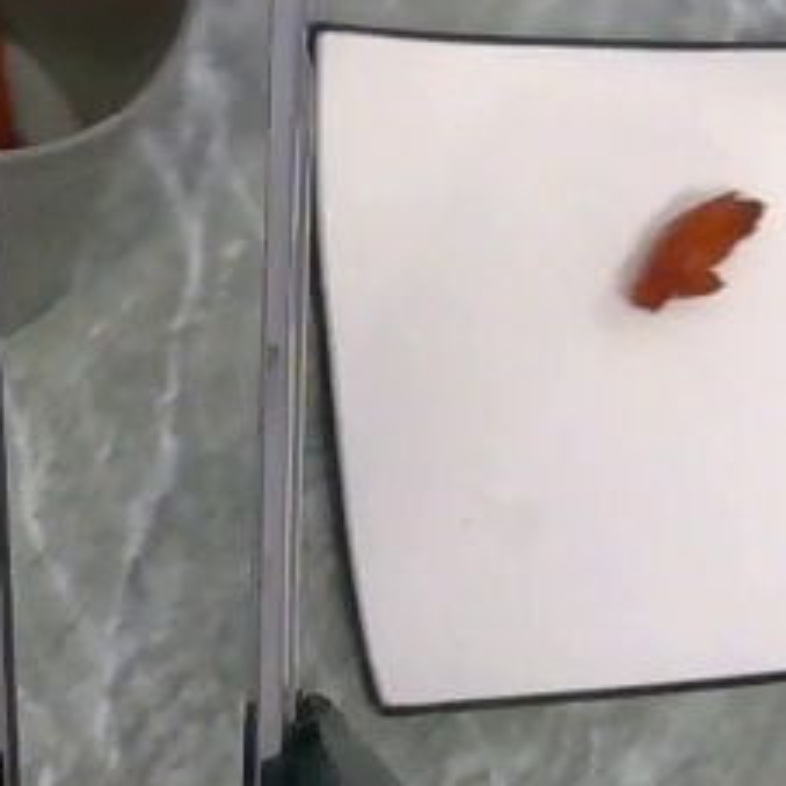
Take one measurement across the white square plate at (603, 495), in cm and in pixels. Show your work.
Real size ≈ 21.0 cm
Opposite edges: (603, 48), (664, 685)
Size in the image = sqrt((664 - 603)^2 + (685 - 48)^2) = 640 px
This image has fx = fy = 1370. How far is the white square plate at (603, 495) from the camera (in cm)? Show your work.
Distance = focal length * real size / size in the image = 1370 * 21.0 / 640 = 45.0 cm
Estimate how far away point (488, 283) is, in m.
0.43
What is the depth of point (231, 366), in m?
0.43
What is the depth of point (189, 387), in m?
0.42
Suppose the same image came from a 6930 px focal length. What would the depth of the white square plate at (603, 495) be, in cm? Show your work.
Distance = focal length * real size / size in the image = 6930 * 21.0 / 640 = 227.4 cm
